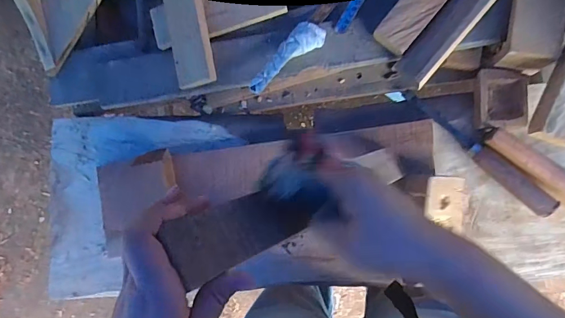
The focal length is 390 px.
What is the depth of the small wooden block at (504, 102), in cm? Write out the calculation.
Opposite edges: (501, 69), (501, 127)
Physical size across the view ~ 8.3 cm
Size in pixels = 127 - 69 = 58 px
Distance from the camera = focal length * physical size / size in pixels = 390 * 8.3 / 58 = 55.8 cm
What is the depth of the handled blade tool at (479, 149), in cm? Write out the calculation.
Opposite edges: (407, 91), (553, 212)
Physical size across the view ~ 26.9 cm
Size in pixels = sqrt((553 - 407)**2 + (212 - 91)**2) = 190 px
Distance from the camera = focal length * physical size / size in pixels = 390 * 26.9 / 190 = 55.2 cm
